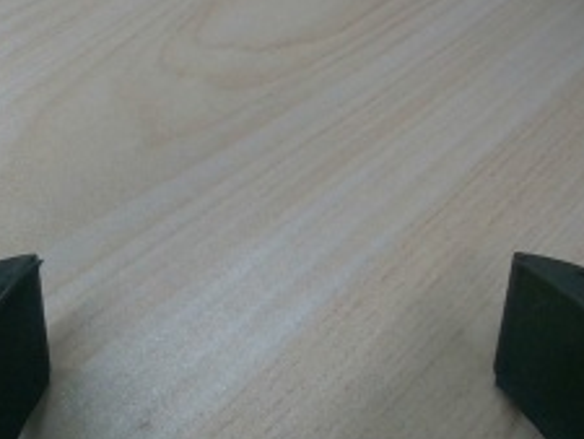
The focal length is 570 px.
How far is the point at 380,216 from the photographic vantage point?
0.410 ft

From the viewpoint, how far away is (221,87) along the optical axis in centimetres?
14.0

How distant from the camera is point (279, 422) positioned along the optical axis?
100 millimetres

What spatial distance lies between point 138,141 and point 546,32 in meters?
0.113

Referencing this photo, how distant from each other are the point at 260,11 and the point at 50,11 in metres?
0.057

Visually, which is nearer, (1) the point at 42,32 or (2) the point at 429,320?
(2) the point at 429,320

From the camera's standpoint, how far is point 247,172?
12.8 cm

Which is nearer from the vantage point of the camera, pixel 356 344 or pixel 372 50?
pixel 356 344

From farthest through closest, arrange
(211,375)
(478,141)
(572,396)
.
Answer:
1. (478,141)
2. (211,375)
3. (572,396)

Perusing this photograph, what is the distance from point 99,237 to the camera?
11.5cm

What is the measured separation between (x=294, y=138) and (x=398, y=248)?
0.116ft

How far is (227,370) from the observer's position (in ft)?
0.340

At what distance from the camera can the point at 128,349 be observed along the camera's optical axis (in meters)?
0.104

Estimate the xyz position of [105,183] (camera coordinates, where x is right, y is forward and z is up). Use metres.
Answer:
(-0.042, 0.122, 0.008)

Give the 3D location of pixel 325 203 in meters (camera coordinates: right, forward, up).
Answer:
(0.007, 0.125, 0.003)

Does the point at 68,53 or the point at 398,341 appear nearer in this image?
the point at 398,341

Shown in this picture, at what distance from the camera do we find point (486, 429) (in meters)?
0.103

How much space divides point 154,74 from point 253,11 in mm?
34

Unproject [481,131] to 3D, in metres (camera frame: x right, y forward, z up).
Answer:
(0.044, 0.140, 0.021)

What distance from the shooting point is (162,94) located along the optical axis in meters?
0.137

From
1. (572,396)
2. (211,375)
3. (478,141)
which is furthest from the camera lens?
(478,141)

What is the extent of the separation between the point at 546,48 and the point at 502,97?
2.4 cm
